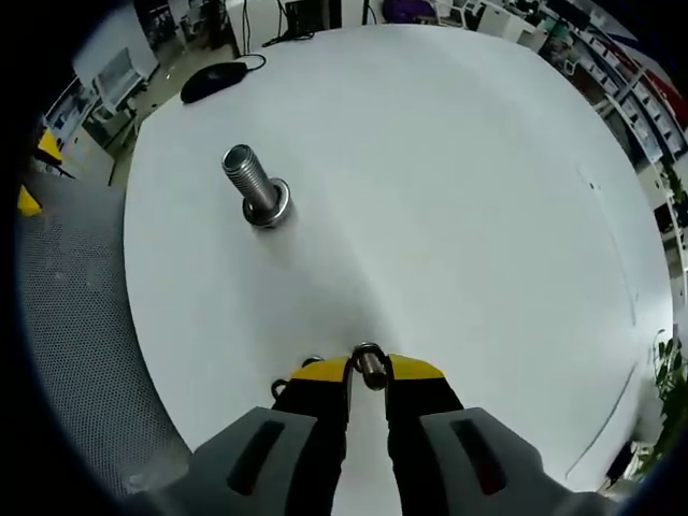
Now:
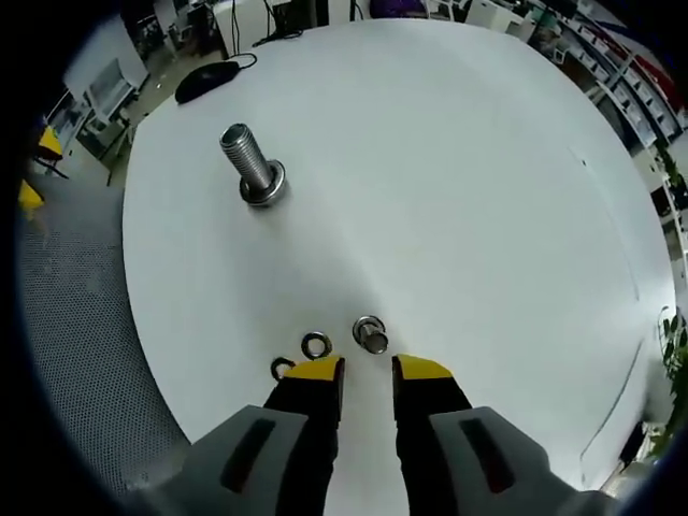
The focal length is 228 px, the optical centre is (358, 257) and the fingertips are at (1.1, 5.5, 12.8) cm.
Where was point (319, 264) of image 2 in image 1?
[323, 289]
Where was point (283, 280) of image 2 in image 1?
[286, 302]
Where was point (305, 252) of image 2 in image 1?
[310, 276]
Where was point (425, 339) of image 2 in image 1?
[425, 346]
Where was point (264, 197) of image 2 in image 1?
[269, 218]
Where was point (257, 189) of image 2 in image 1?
[261, 210]
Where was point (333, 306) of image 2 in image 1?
[335, 330]
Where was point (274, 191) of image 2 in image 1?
[279, 213]
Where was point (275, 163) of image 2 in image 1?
[280, 183]
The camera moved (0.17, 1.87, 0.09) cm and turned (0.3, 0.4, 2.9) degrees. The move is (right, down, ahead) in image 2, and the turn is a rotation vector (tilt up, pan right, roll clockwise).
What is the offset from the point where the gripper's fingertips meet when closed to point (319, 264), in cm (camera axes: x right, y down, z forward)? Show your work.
In image 1: (323, 289)
Lens distortion: small
Without the rotation = (323, 289) rotated by (-0.3, -0.4, -2.9) degrees = (323, 292)
Disparity in y = 292 − 264 = 28 px
Pixels from centre = 292 − 257 = 35 px
Depth = (focal length × move down − pixels from centre × move ahead) ÷ disparity = (228 × 1.87 − 35 × 0.09) ÷ 28 = (426.36 − 3.15) ÷ 28 = 423.21 ÷ 28 = 15.1 cm
Right of the camera = (x − centre x) × depth ÷ focal length = (319 − 358) × 15.1 ÷ 228 = -2.6 cm
Down from the camera = (y − centre y) × depth ÷ focal length = (264 − 257) × 15.1 ÷ 228 = 0.5 cm
Offset = (right, down, depth) − fingertips = (-2.6, 0.5, 15.1) − (1.1, 5.5, 12.8) = (-3.7, -5.0, 2.3) cm
Would the fingertips close on that exact spot? no
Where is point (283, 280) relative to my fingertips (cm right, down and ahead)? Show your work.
In image 1: (286, 302)
Lens distortion: too large to triangulate
Depth ≈ 14.4 cm
Right of the camera ≈ -4.9 cm
Down from the camera ≈ 1.5 cm
Offset = (right, down, depth) − fingertips = (-4.9, 1.5, 14.4) − (1.1, 5.5, 12.8) = (-6.0, -4.0, 1.6) cm
Would the fingertips close on that exact spot? no
